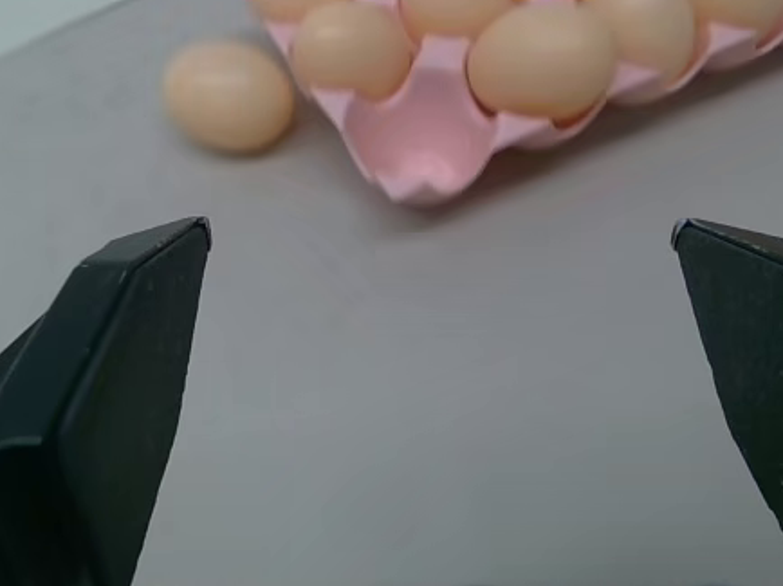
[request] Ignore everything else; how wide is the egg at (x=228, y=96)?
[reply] 4.4 centimetres
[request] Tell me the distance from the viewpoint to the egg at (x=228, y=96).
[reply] 24.4 centimetres
